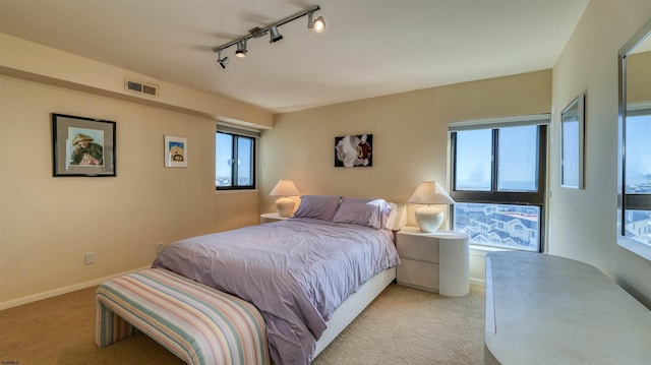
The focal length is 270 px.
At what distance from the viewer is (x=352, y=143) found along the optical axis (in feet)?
12.6

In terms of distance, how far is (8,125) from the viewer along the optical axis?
93.0 inches

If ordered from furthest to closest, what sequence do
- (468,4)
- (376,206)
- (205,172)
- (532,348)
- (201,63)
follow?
(205,172) → (376,206) → (201,63) → (468,4) → (532,348)

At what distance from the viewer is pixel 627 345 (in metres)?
0.74

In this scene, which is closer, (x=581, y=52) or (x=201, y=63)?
(x=581, y=52)

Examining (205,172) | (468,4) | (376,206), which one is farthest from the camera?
(205,172)

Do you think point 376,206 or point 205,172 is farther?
point 205,172

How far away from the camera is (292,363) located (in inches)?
57.4

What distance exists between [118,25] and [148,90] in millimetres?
1112

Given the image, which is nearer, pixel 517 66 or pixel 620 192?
pixel 620 192

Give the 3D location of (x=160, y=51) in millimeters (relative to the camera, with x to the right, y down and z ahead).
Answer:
(-1489, -1182, 2395)

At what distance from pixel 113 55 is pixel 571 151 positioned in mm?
3924

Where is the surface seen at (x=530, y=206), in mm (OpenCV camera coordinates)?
(2240, 267, 2904)

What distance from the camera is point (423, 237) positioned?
2842 millimetres

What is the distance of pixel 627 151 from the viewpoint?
1.15 meters

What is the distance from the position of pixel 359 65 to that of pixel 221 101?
2142 mm

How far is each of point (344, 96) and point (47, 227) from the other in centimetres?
355

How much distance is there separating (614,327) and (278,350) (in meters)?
1.41

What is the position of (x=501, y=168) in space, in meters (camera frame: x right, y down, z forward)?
(2.02, -0.16, 3.04)

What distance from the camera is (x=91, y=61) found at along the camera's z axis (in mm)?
2588

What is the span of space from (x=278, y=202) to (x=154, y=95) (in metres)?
2.08

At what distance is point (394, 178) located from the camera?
3.55 meters

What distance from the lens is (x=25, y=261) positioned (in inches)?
97.7
